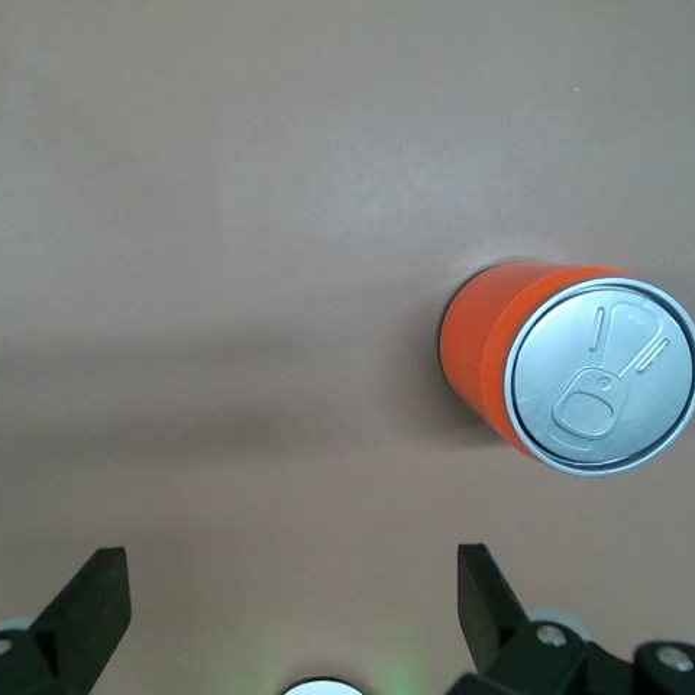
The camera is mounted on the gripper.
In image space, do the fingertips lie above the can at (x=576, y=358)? No.
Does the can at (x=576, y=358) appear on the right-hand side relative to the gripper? Yes.
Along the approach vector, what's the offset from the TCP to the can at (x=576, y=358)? 28.6 centimetres.
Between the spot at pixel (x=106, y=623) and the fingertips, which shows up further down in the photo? The spot at pixel (x=106, y=623).
